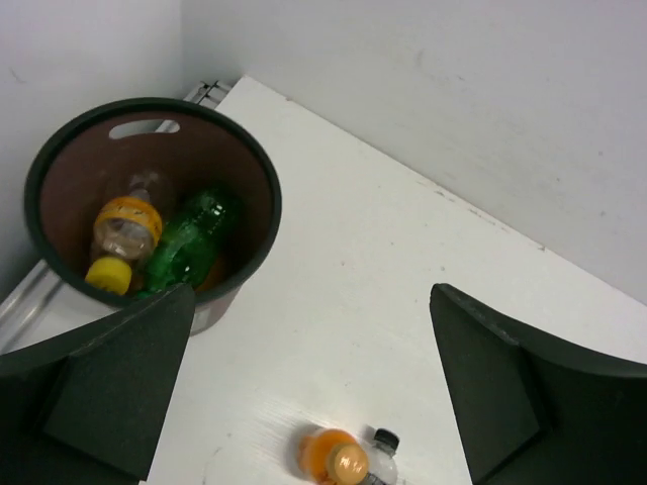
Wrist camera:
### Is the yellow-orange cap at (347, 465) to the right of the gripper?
yes

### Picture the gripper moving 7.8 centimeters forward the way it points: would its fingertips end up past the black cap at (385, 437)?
yes

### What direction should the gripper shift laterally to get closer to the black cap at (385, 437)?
right

